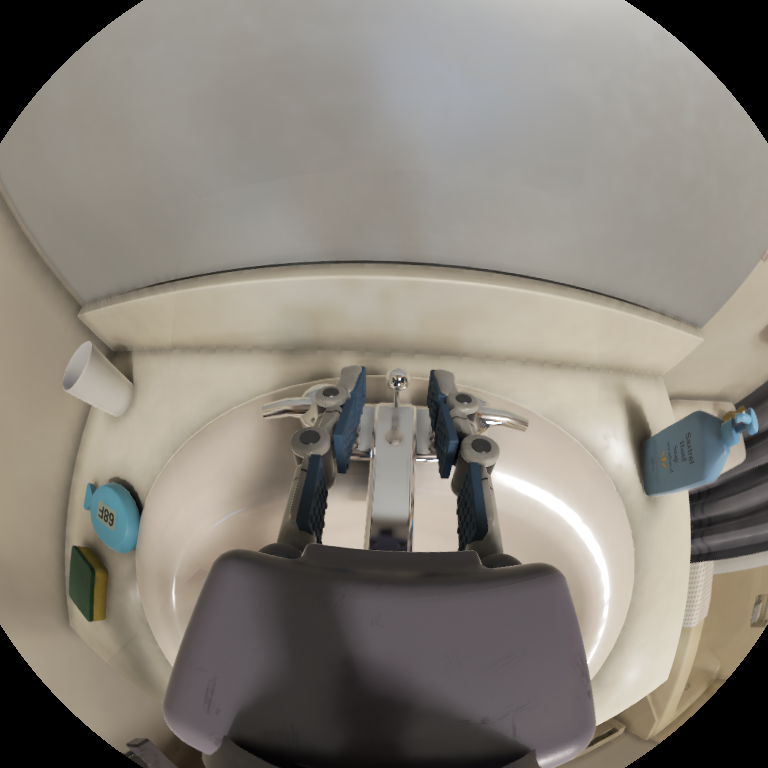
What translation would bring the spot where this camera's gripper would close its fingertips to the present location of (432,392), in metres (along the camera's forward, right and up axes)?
(-0.001, 0.018, 0.005)

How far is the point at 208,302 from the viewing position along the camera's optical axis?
22.9cm

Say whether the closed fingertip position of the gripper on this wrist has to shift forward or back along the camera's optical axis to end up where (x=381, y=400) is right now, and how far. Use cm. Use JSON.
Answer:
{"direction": "forward", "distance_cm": 11.7}

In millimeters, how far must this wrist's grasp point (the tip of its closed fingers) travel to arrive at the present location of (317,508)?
73

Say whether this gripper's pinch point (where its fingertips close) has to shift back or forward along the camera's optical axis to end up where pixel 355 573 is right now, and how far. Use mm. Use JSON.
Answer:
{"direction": "back", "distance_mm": 97}

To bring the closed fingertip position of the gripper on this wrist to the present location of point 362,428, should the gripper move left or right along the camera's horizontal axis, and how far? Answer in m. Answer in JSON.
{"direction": "left", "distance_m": 0.025}

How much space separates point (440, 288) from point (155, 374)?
1.262 ft

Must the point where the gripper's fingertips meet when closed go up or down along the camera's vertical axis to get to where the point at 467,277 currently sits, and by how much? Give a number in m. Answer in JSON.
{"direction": "up", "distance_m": 0.096}

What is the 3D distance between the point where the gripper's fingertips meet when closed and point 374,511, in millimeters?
82

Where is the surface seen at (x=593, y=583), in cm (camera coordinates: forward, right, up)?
(16.2, 20.9, -19.9)

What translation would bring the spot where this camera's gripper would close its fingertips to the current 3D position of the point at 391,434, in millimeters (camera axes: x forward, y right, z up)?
(62, -1, -28)

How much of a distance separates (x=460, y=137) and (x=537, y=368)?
0.847 ft

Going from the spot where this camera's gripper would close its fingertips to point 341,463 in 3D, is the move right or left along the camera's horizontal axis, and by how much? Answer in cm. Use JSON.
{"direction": "left", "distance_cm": 2.4}

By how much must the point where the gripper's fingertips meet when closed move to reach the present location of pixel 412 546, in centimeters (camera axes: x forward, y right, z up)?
(1.7, 1.2, -9.7)

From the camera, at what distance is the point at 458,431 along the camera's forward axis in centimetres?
10.7

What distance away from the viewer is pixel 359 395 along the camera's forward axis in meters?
0.135

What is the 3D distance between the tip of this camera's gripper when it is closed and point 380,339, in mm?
148

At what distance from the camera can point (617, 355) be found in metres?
0.256

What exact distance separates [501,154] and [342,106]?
0.326 ft

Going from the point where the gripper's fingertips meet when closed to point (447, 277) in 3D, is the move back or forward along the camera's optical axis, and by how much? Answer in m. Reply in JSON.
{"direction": "forward", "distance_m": 0.064}
